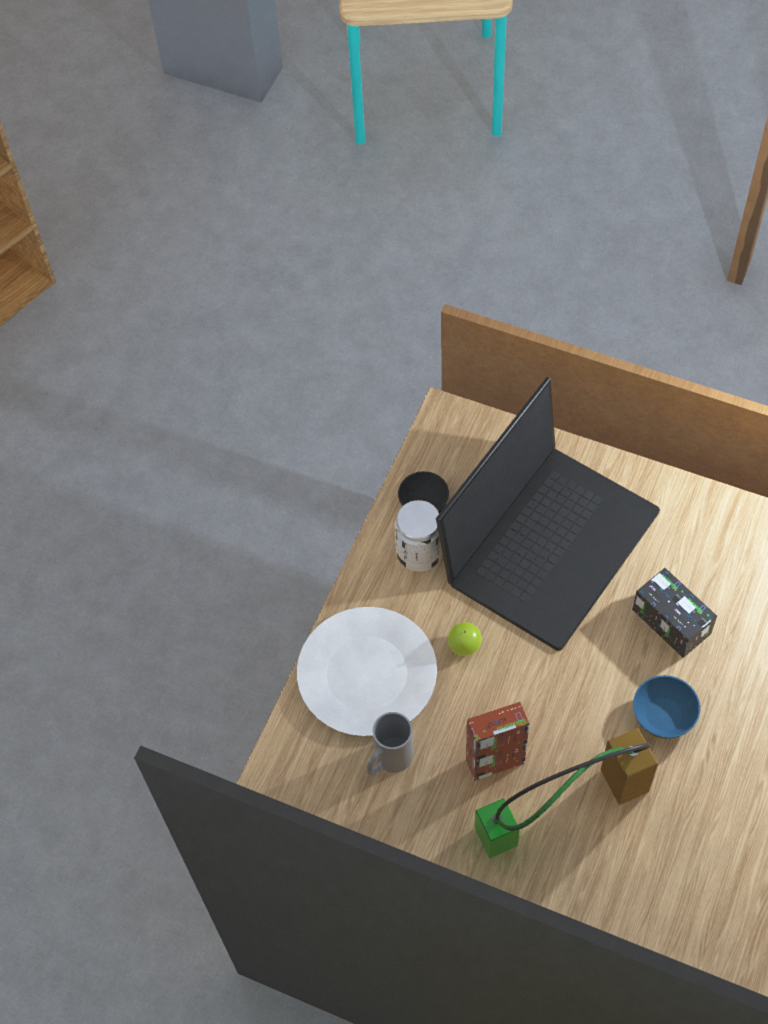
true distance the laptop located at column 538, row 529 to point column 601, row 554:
0.13 m
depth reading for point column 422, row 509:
2.82 m
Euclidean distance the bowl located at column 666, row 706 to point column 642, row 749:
0.22 m
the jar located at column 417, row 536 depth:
2.80 m
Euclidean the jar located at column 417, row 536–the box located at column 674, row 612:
0.47 m
